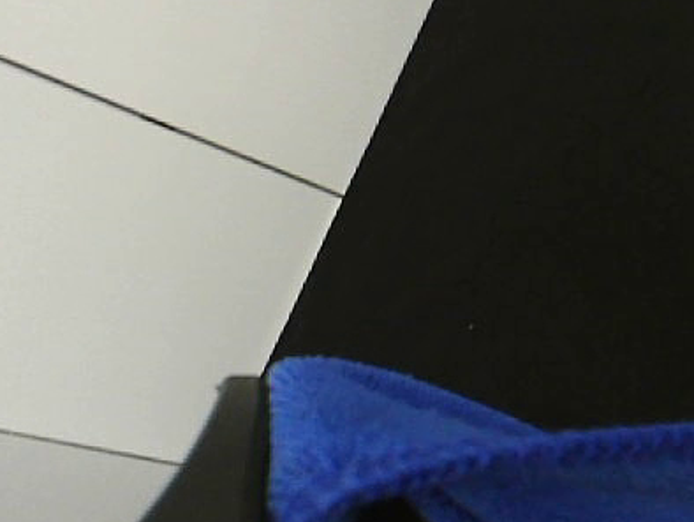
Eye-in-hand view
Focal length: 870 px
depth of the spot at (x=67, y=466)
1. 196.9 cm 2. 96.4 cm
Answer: 2
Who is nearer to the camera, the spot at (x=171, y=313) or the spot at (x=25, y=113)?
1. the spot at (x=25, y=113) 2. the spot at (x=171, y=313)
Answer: 1
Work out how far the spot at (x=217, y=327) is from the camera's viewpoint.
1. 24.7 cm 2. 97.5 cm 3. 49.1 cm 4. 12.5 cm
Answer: 2
